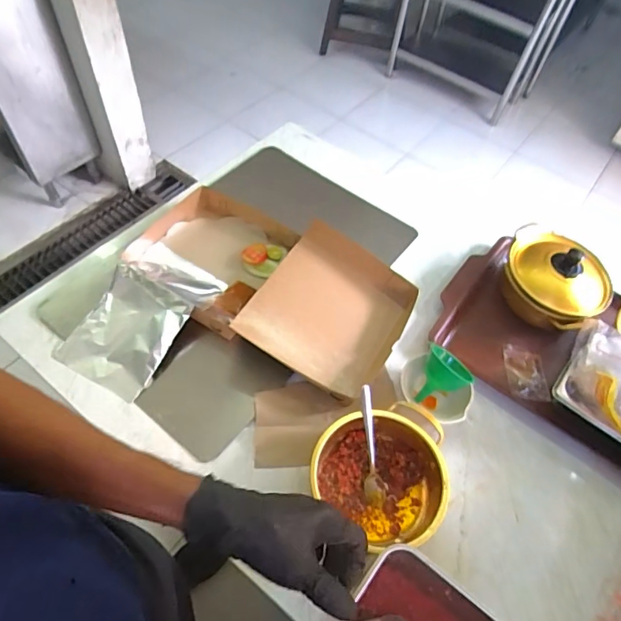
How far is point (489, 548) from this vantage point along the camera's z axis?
25.13 inches

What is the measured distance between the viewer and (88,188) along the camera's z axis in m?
2.026

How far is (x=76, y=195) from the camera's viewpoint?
2.015 meters

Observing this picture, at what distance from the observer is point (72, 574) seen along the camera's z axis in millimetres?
283

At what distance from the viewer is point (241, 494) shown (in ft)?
1.224

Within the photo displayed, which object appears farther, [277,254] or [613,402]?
[277,254]

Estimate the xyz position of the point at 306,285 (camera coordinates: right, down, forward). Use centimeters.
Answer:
(-0.7, -4.3, 81.2)

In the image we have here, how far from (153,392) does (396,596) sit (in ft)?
1.428

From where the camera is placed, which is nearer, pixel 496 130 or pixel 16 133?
pixel 16 133

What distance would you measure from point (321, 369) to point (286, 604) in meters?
0.320

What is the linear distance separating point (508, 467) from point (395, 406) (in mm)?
204

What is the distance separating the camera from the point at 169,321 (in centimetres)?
74.4

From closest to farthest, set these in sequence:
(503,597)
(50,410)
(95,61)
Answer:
(50,410), (503,597), (95,61)

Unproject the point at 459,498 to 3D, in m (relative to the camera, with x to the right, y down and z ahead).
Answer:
(0.210, 0.265, 0.666)

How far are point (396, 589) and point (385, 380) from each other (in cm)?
27.6

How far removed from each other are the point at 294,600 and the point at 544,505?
1.221ft

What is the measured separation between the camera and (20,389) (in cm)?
35.4

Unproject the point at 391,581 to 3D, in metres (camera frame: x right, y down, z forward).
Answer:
(0.100, 0.334, 0.583)

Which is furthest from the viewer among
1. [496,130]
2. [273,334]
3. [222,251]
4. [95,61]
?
[496,130]

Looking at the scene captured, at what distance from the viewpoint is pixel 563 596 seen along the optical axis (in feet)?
1.997

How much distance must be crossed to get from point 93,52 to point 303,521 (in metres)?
1.671

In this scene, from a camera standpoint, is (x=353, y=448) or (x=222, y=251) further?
(x=222, y=251)

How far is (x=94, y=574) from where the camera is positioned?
30.4 cm
